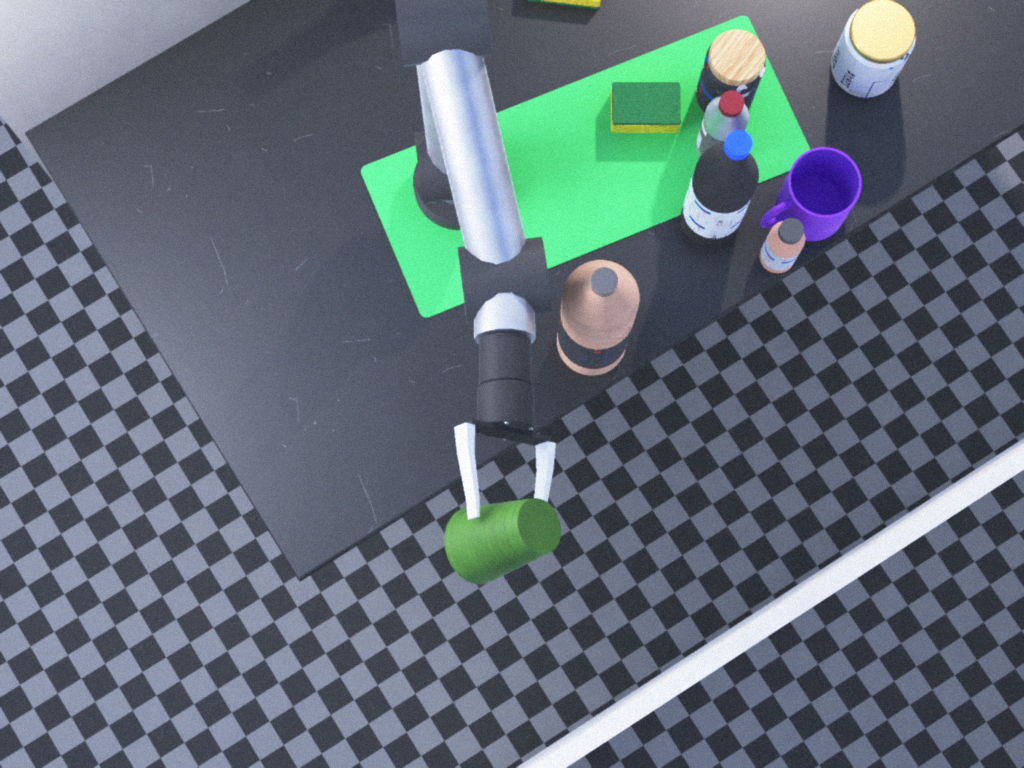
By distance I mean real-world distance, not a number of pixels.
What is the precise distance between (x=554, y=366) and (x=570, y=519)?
0.82 metres

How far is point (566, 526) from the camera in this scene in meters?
3.11

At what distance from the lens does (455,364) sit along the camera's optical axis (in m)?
2.34

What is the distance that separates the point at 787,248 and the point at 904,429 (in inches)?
38.31

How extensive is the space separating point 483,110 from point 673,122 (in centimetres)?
43.6

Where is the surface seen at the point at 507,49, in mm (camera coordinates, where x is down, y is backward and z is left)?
(-436, -2419, 6)

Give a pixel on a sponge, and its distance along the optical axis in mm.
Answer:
(645, 107), 2363 mm

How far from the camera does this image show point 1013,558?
3.11 m

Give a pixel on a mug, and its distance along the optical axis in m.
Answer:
(817, 193), 2.378 m

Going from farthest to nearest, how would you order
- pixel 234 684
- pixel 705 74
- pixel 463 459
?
1. pixel 234 684
2. pixel 705 74
3. pixel 463 459

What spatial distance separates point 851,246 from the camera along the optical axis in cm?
321.0

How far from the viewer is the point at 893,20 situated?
2.29 meters

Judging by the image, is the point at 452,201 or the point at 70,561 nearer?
the point at 452,201

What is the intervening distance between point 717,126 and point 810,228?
0.18 m

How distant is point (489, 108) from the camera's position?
6.572 ft

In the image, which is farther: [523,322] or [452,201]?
[452,201]

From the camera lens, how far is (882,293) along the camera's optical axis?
319.4 centimetres

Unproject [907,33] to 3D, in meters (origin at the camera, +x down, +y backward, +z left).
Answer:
(-0.433, -2.288, -0.488)

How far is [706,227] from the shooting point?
2.29 m
